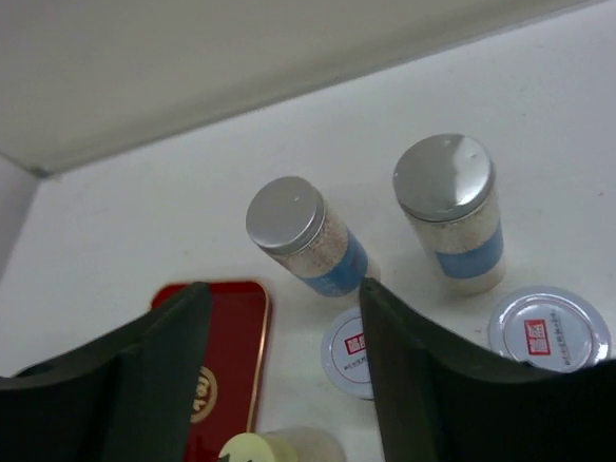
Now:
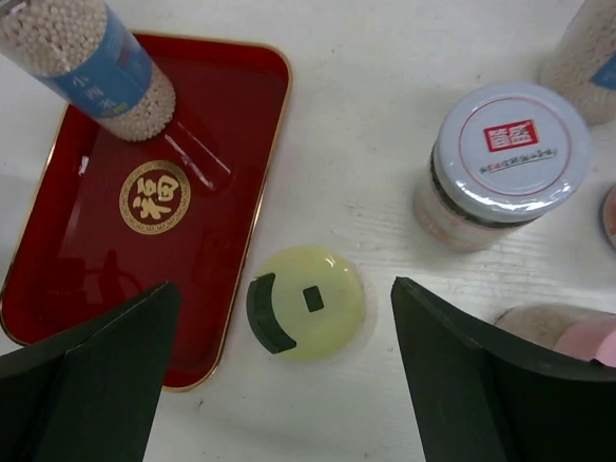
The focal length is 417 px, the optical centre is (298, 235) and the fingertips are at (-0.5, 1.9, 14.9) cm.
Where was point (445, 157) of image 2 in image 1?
[325, 361]
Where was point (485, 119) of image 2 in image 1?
[345, 333]
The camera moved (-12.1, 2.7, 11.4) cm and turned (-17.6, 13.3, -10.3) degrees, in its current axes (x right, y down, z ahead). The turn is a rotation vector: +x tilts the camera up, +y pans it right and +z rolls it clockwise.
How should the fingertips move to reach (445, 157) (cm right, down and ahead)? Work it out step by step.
Match in image 1: (325, 361)
Lens distortion: small
Corrected for the turn = (325, 361) rotated by (17.6, -13.3, 10.3) degrees = (217, 224)
Disparity in x = 217 - 445 = -228 px
Pixels from centre = 217 - 298 = -81 px
Depth = (focal length * move right - pixels from centre * move ahead) / disparity = (417 * (-12.1) - (-81) * 11.4) / (-228) = (-5045.7 - (-923.4)) / (-228) = -4122.3 / (-228) = 18.1 cm
Right of the camera = (x - centre x) * depth / focal length = (445 - 298) * 18.1 / 417 = 6.4 cm
Down from the camera = (y - centre y) * depth / focal length = (157 - 235) * 18.1 / 417 = -3.4 cm
Offset = (right, down, depth) - fingertips = (6.4, -3.4, 18.1) - (-0.5, 1.9, 14.9) = (6.9, -5.3, 3.2) cm
If I closed now, would that point be between the fingertips? no
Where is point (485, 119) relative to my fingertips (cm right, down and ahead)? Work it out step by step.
Match in image 1: (345, 333)
Lens distortion: small
Corrected for the turn = (345, 333) rotated by (17.6, -13.3, 10.3) degrees = (241, 201)
Disparity in x = 241 - 485 = -244 px
Pixels from centre = 241 - 298 = -57 px
Depth = (focal length * move right - pixels from centre * move ahead) / disparity = (417 * (-12.1) - (-57) * 11.4) / (-244) = (-5045.7 - (-649.8)) / (-244) = -4395.9 / (-244) = 18.0 cm
Right of the camera ~ 8.2 cm
Down from the camera ~ -5.1 cm
Offset = (right, down, depth) - fingertips = (8.2, -5.1, 18.0) - (-0.5, 1.9, 14.9) = (8.7, -7.0, 3.1) cm
If I closed now, would that point be between the fingertips? no
